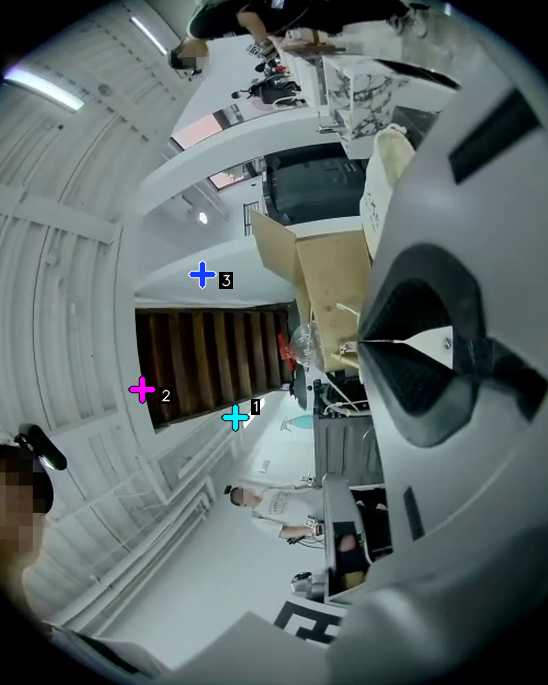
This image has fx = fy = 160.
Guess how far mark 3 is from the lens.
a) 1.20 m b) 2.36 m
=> a)
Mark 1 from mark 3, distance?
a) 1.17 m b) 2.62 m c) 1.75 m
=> b)
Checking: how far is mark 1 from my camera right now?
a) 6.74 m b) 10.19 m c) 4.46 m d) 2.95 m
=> d)
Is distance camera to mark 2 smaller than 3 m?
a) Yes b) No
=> a)
